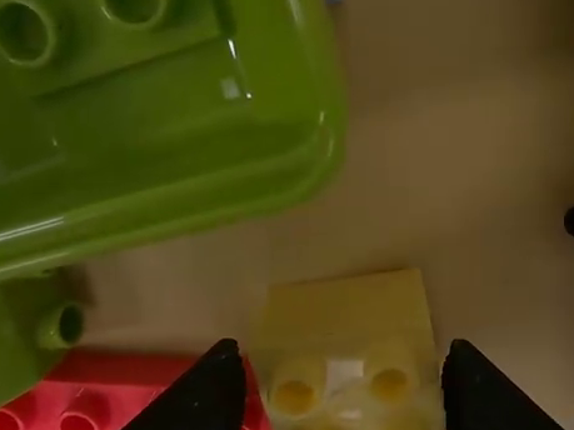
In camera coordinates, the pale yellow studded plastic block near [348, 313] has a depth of 3.5 inches.
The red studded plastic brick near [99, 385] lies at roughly 4.1 inches from the camera.
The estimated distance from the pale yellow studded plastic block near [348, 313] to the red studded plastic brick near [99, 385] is 2.1 inches.
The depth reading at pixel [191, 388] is 2.9 inches.
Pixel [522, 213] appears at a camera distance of 3.4 inches.
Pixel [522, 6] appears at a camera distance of 2.9 inches.
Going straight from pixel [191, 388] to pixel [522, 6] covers 3.1 inches.
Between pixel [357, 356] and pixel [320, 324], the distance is 0.3 inches.
